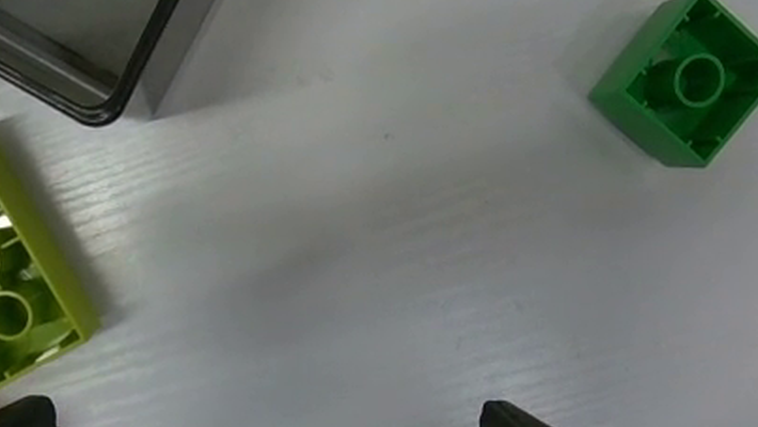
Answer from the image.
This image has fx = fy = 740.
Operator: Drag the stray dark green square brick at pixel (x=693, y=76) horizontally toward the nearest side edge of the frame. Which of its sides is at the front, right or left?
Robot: right
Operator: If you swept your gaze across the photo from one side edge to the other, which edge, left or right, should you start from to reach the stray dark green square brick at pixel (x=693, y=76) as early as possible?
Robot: right
